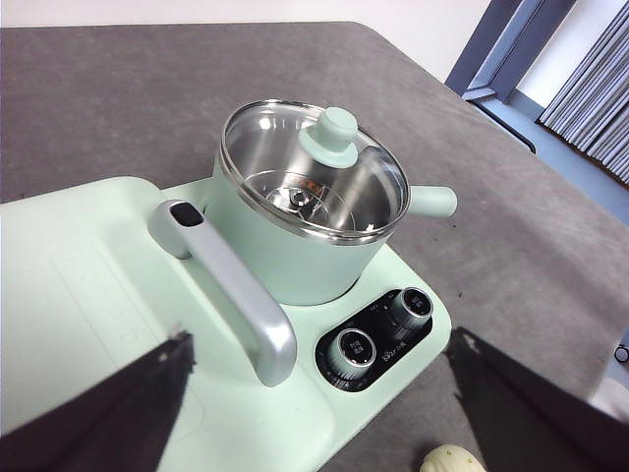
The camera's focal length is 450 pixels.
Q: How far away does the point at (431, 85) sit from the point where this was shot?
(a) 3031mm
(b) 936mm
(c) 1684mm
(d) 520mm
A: b
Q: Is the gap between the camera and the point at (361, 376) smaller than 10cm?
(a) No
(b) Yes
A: a
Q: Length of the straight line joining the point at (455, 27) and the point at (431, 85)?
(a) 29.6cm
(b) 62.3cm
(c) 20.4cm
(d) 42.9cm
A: d
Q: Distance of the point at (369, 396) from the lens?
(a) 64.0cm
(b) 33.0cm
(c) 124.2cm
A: b
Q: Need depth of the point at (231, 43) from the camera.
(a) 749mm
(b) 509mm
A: a
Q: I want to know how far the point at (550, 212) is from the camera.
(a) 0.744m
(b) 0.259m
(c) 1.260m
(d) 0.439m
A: a
